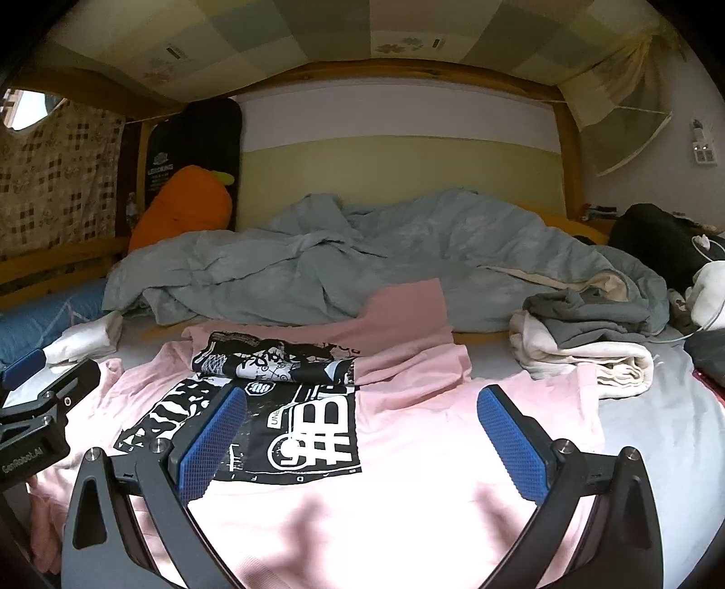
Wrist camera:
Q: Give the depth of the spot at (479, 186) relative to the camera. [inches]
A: 38.2
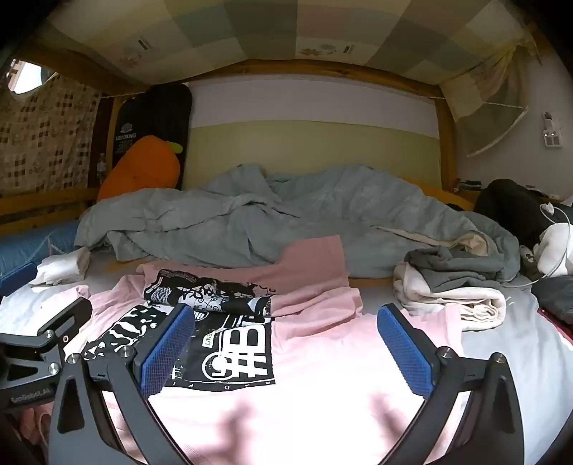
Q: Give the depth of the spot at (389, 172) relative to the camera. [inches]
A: 40.3
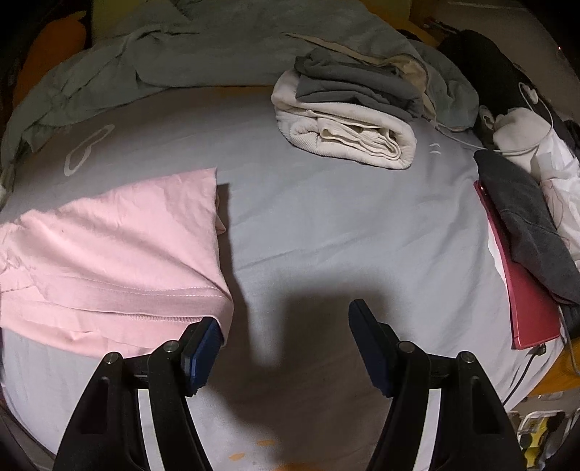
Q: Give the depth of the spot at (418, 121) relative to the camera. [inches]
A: 11.7
